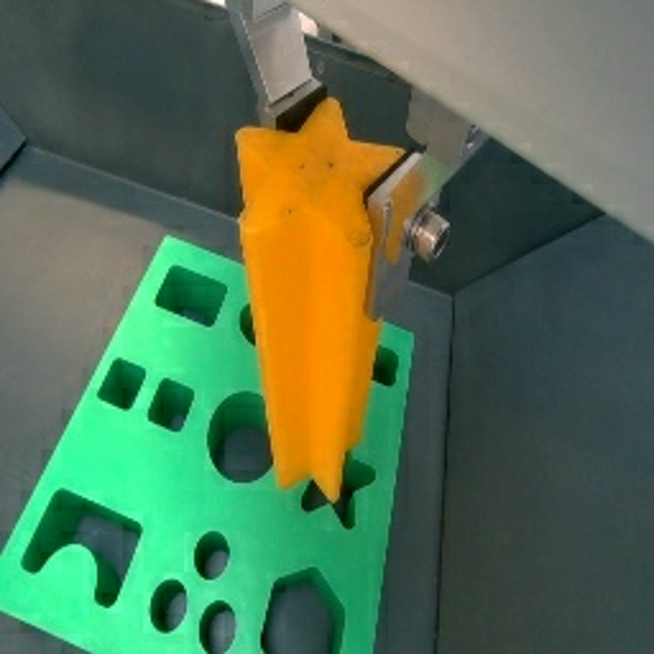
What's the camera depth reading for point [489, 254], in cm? ~40.1 centimeters.
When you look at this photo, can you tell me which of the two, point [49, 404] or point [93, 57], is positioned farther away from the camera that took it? Point [93, 57].
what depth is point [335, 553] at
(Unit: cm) ~26.4 centimeters.
